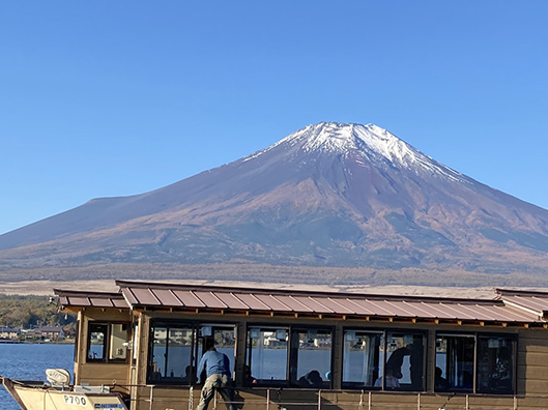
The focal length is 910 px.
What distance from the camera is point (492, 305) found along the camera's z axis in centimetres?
2383

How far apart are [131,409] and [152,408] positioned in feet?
1.68

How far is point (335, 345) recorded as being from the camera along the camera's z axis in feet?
69.8

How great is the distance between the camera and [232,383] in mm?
20631

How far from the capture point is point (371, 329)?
21538 mm

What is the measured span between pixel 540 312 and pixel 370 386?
15.1 feet

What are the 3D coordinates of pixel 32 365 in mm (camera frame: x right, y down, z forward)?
(-20532, 13741, 77001)

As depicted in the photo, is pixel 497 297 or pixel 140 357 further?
pixel 497 297

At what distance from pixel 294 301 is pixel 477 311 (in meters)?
4.70

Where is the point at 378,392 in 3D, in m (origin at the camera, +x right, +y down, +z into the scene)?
(2.49, 4.48, 21.29)

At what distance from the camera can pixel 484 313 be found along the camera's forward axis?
888 inches

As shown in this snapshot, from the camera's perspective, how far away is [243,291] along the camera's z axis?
2263 cm

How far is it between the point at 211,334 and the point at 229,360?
2.37 ft

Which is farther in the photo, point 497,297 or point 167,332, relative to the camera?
point 497,297

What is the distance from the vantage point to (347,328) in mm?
21401

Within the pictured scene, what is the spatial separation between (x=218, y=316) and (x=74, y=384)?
3.97 m

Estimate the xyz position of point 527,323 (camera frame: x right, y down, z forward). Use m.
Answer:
(6.20, 2.90, 21.88)

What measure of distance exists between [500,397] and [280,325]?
19.0 ft

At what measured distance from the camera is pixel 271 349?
21.1 metres

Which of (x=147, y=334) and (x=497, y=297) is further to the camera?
(x=497, y=297)

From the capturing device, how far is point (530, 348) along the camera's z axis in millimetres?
22101
